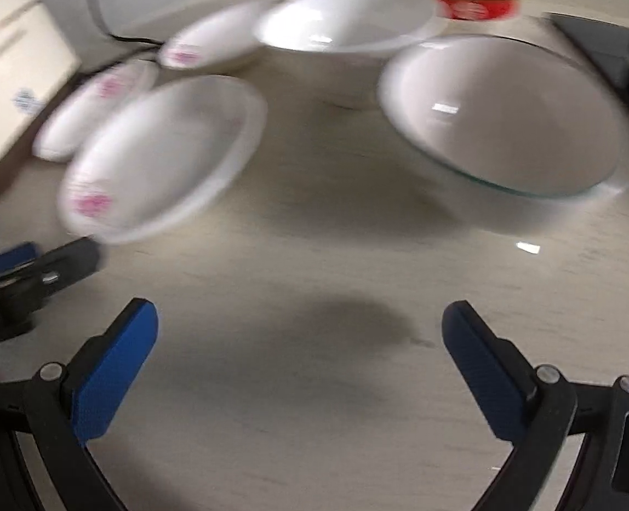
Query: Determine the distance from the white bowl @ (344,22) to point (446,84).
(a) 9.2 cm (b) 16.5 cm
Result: a
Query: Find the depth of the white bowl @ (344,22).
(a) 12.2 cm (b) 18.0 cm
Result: b
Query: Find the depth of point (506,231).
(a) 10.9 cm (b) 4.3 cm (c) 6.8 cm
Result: a
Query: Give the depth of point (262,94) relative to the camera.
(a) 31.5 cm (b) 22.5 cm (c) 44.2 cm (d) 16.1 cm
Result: b
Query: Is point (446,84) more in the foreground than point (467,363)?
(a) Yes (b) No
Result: b
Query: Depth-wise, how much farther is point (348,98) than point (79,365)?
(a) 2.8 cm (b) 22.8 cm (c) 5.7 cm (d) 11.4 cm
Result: d
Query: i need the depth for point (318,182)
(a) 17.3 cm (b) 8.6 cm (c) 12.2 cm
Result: a
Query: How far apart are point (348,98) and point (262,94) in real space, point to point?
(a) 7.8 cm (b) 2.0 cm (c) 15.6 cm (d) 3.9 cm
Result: a
